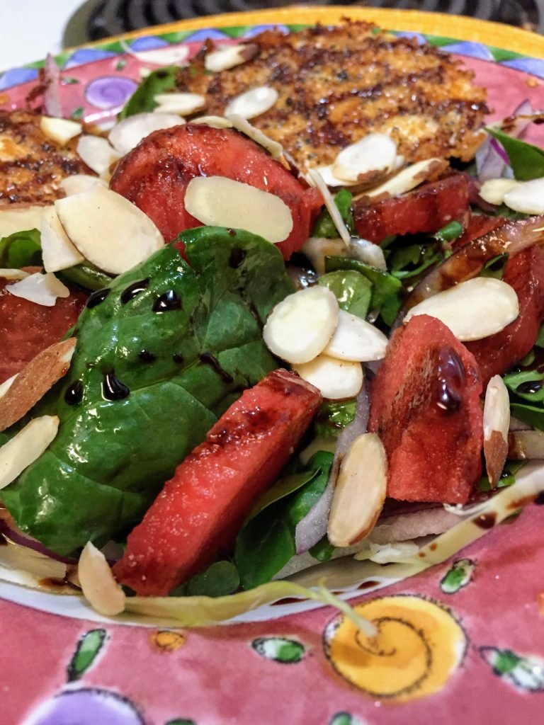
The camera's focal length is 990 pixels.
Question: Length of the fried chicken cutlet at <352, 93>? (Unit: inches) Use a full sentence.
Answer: The object referred to as the fried chicken cutlet at <352, 93> is roughly 3.3 in long.

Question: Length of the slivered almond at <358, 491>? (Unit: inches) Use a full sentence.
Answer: The object referred to as the slivered almond at <358, 491> is roughly 0.8 in long.

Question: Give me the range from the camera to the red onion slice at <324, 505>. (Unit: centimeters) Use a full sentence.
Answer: The red onion slice at <324, 505> lies at roughly 19.1 cm from the camera.

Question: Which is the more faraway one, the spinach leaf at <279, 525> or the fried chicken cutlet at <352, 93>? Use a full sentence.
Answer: Depth comparison of the spinach leaf at <279, 525> and the fried chicken cutlet at <352, 93>: the farther is the fried chicken cutlet.

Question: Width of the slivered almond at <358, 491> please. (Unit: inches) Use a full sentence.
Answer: Side to side, the width of the slivered almond at <358, 491> is about 0.4 in.

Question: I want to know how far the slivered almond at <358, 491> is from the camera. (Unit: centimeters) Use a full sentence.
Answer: The distance from the camera to the slivered almond at <358, 491> is 18.4 cm.

